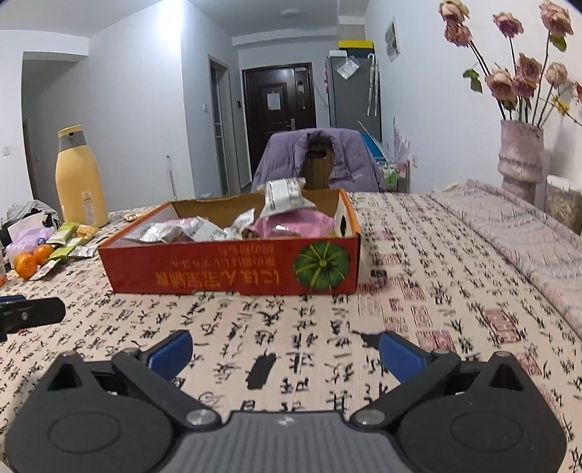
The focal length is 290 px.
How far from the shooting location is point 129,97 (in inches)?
99.58

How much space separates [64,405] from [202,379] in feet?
0.586

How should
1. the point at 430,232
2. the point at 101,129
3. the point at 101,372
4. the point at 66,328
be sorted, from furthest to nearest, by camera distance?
the point at 101,129 > the point at 430,232 > the point at 66,328 > the point at 101,372

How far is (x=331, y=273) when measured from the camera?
29.8cm

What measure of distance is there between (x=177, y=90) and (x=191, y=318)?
9.634 feet

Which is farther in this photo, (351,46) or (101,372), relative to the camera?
(351,46)

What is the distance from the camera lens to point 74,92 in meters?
2.490

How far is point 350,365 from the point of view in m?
0.210

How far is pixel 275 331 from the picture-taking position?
25.9 centimetres

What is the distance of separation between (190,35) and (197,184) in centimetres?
180.2

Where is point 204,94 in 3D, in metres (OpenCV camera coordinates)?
(-1.027, -1.739, 3.058)

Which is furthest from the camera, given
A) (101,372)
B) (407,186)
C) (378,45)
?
(378,45)

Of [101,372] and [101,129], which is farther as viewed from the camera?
[101,129]

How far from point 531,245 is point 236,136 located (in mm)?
4457

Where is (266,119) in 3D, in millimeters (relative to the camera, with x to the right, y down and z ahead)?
(-407, -2025, 4638)

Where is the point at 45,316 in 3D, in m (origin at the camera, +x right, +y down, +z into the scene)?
(-0.173, 0.051, 0.141)

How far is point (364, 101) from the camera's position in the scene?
2.840 metres

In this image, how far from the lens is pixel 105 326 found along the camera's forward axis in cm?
27.2

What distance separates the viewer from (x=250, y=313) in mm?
289

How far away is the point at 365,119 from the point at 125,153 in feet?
8.825

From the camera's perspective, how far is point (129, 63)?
7.819 ft

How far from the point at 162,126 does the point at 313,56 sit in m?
2.924
